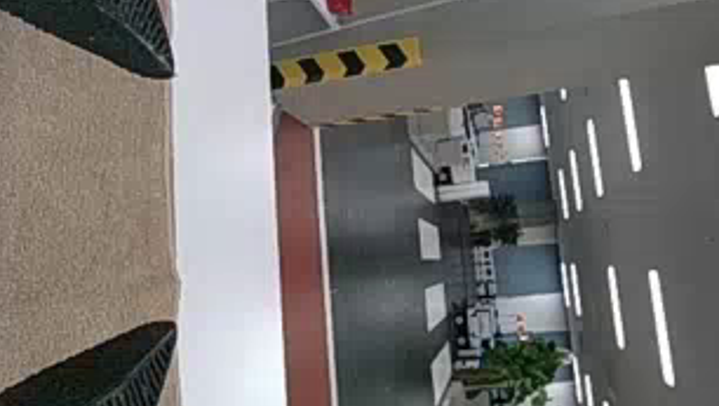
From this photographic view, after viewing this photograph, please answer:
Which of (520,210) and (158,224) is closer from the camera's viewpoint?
(158,224)

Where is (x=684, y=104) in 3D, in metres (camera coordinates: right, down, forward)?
(2.828, -0.857, 4.308)

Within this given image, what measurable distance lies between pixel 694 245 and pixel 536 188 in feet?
18.251

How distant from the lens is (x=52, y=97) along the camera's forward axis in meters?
0.302

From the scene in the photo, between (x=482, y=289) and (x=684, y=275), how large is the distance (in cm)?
541.8

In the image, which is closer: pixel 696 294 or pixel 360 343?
pixel 360 343

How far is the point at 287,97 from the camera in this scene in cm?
255.2

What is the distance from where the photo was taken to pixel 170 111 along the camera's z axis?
418 millimetres

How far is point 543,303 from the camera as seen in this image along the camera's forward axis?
31.959ft

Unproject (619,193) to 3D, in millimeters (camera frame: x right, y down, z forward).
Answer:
(3654, -132, 7041)

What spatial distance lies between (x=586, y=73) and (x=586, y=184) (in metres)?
6.474

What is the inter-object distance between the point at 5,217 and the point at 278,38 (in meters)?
2.170

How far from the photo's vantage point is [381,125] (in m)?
5.379

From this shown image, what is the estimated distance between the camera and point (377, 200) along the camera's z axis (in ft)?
15.615

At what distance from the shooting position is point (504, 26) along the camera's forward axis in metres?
2.057

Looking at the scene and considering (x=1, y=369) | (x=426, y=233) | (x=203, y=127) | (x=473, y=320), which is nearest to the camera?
(x=1, y=369)

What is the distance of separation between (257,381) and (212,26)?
356 mm

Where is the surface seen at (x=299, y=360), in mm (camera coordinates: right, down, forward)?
(-311, 824, 2688)

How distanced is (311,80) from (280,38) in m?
0.229

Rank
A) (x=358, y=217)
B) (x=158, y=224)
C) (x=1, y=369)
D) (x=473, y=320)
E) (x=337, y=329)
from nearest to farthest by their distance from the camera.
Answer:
(x=1, y=369)
(x=158, y=224)
(x=337, y=329)
(x=358, y=217)
(x=473, y=320)

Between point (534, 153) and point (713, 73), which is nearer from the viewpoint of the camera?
point (713, 73)

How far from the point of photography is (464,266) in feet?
33.506

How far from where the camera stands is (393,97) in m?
2.637
